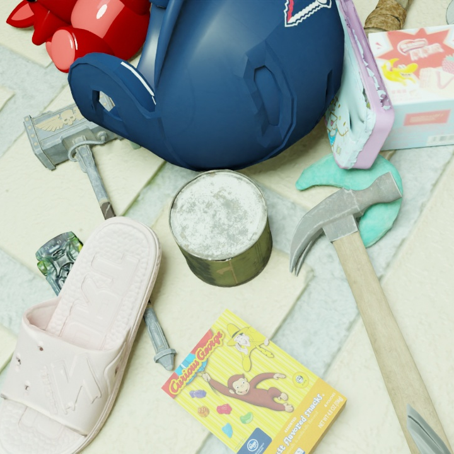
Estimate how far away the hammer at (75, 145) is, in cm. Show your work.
Opposite edges: (91, 121), (156, 363)
Physical span across the line of sight ≈ 25.5 cm
Apparent span = √((156 - 91)² + (363 - 121)²) = 251 px
Focal length ≈ 580 px
Depth = focal length · physical span / apparent span = 580 · 25.5 / 251 = 58.9 cm
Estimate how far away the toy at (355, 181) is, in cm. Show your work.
Opposite edges: (312, 164), (390, 229)
Physical span across the line of sight ≈ 10.1 cm
Apparent span = √((390 - 312)² + (229 - 164)²) = 102 px
Depth = focal length · physical span / apparent span = 580 · 10.1 / 102 = 57.4 cm
